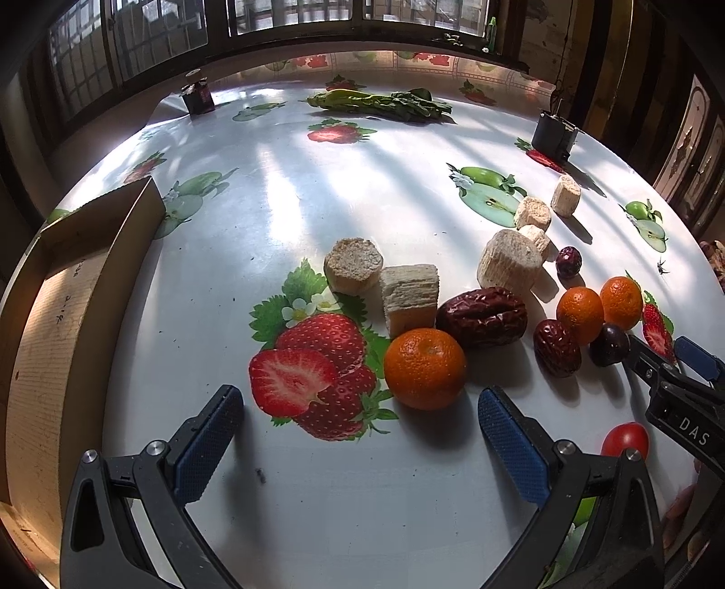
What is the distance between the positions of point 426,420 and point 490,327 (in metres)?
0.05

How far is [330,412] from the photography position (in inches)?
4.26

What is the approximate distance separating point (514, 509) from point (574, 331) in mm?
90

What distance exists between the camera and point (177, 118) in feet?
1.24

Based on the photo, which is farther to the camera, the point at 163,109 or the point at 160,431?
the point at 163,109

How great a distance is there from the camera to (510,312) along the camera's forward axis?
108mm

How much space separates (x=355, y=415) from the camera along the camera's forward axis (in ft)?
0.35

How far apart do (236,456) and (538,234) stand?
0.20 m

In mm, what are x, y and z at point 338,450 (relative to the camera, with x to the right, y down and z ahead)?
(-9, 57, 100)

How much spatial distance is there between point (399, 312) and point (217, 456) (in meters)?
0.09

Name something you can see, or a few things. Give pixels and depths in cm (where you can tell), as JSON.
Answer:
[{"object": "cardboard box", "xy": [68, 312]}, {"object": "smaller date", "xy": [556, 347], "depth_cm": 10.8}, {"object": "small dark jar", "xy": [197, 96], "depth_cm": 35.4}, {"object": "orange", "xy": [423, 367], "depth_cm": 9.4}, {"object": "dark plum", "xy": [609, 346]}, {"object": "small red tomato", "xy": [625, 440]}]

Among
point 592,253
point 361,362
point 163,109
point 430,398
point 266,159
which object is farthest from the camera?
point 163,109

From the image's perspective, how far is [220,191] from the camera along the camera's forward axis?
196 millimetres

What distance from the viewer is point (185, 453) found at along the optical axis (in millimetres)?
62

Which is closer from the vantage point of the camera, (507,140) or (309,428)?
(309,428)

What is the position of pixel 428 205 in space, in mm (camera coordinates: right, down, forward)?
(47, -70, 183)

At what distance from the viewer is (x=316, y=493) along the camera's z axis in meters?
0.09

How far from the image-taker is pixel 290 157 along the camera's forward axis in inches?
8.83
